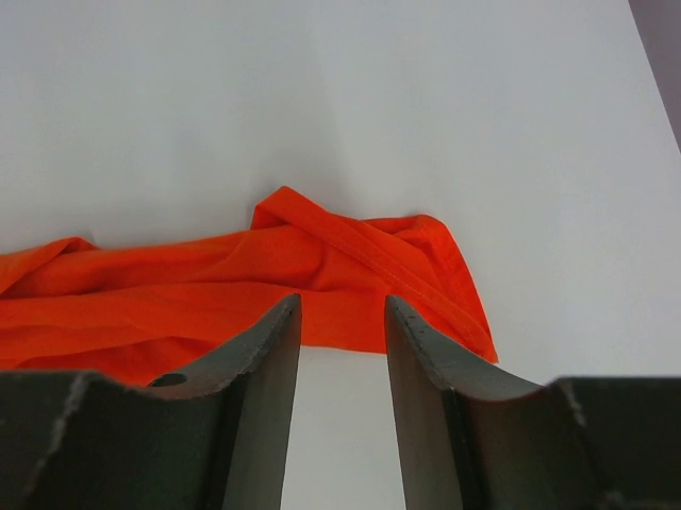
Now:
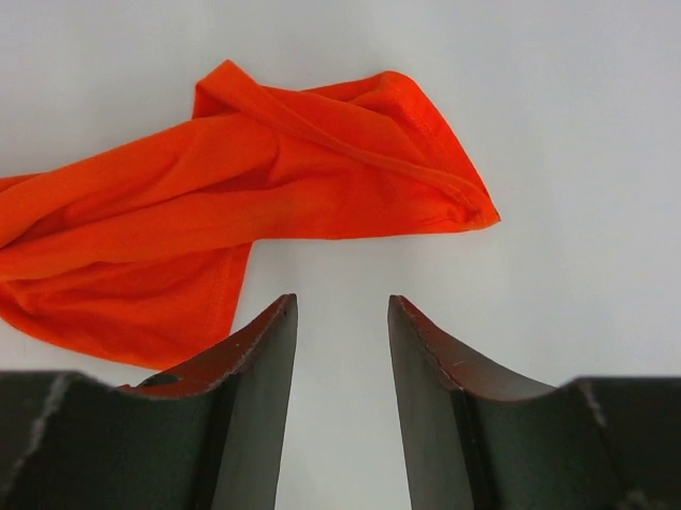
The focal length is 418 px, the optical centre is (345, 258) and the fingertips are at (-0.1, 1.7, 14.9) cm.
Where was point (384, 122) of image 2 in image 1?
[416, 253]
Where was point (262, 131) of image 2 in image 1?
[312, 242]
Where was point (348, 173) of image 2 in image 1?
[376, 293]
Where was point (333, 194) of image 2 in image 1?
[360, 308]
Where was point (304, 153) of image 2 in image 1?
[344, 268]
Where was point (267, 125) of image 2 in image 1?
[318, 238]
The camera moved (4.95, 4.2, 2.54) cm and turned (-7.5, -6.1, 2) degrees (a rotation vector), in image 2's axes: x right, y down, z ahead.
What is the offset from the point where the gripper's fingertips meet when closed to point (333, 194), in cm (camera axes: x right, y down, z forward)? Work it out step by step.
In image 1: (360, 308)
Lens distortion: small
Corrected for the turn = (360, 308) rotated by (7.5, 6.1, -2) degrees = (405, 252)
Disparity in x = 405 - 333 = 72 px
Pixels from centre = 405 - 345 = 60 px
Depth = (focal length * move right - pixels from centre * move ahead) / disparity = (418 * 4.95 - 60 * 2.54) / 72 = (2069.1 - 152.4) / 72 = 1916.7 / 72 = 26.6 cm
Right of the camera = (x - centre x) * depth / focal length = (333 - 345) * 26.6 / 418 = -0.8 cm
Down from the camera = (y - centre y) * depth / focal length = (194 - 258) * 26.6 / 418 = -4.1 cm
Offset = (right, down, depth) - fingertips = (-0.8, -4.1, 26.6) - (-0.1, 1.7, 14.9) = (-0.7, -5.8, 11.7) cm
If I closed now, would that point be between the fingertips? no
